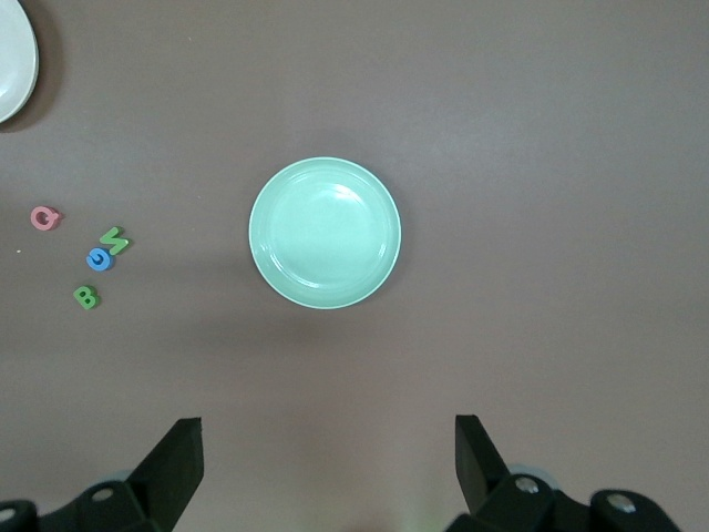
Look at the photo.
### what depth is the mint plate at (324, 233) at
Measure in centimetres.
58.1 centimetres

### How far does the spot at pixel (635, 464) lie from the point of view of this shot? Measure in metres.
0.627 metres

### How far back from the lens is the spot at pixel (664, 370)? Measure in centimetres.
60.2 centimetres

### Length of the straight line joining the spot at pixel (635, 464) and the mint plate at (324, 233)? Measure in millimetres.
570 millimetres

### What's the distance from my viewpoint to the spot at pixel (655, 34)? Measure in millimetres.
529 millimetres

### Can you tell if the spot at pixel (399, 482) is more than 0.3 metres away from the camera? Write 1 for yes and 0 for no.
1

